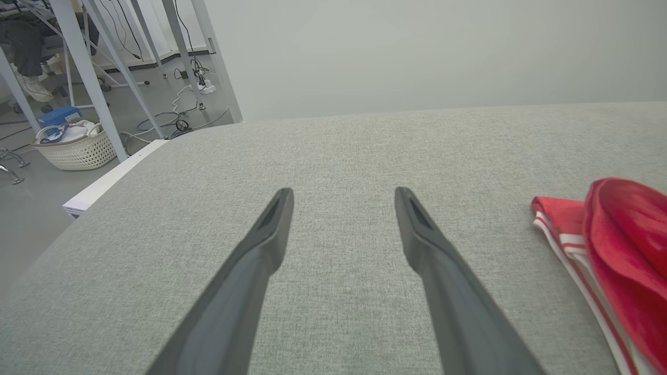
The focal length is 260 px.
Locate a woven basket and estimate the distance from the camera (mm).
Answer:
[78, 149], 1038 mm

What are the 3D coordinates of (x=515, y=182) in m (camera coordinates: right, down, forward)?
(0.173, 0.004, 0.236)

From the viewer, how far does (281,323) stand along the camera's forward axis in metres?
0.166

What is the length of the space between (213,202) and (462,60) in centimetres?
59.7

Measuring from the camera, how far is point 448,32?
0.536m

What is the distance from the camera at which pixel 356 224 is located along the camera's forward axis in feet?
0.718

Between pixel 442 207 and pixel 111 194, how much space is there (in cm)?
39.8

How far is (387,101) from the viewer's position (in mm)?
646

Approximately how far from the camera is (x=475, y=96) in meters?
0.619

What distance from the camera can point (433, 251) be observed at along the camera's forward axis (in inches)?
2.90

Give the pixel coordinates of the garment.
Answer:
(619, 234)

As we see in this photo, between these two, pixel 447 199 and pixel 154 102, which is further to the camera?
pixel 154 102

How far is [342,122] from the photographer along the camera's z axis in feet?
1.278

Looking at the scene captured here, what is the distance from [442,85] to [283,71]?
1.269ft

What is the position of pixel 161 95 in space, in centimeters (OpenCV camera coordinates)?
(-126.5, -60.7, 183.1)

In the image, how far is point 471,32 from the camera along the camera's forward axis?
533mm

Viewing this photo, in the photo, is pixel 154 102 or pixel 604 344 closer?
pixel 604 344

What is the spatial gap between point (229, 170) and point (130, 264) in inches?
5.38
